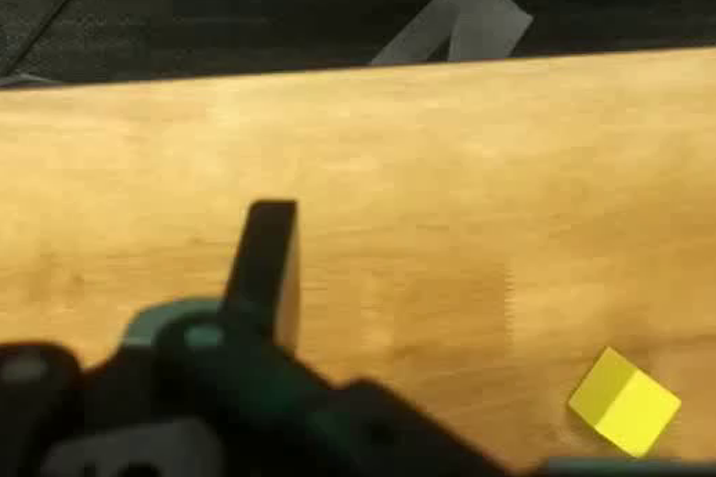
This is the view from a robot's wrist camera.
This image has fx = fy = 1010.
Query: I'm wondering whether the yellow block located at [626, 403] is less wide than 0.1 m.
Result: Yes
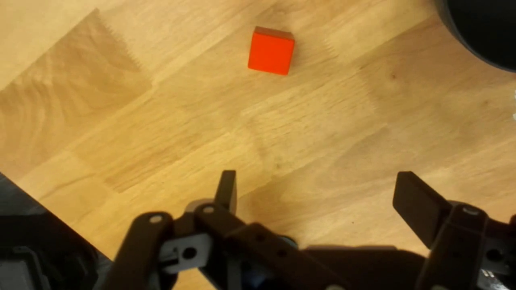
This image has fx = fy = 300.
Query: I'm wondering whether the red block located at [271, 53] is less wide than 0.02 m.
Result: No
